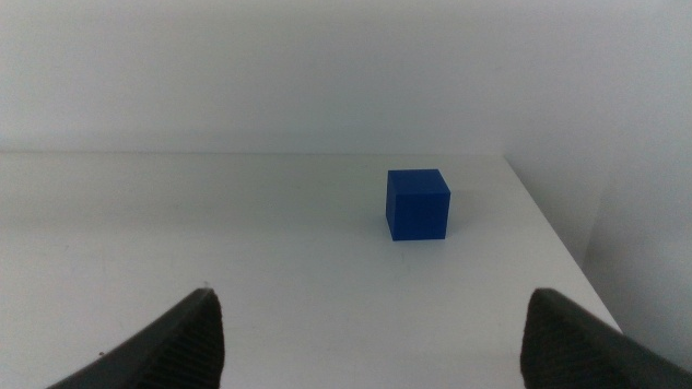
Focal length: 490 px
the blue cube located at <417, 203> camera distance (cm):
45.1
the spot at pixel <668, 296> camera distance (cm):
53.2
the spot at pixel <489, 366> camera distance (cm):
34.0
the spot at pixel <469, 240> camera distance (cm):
47.5
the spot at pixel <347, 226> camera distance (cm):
49.3
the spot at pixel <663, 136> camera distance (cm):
55.6
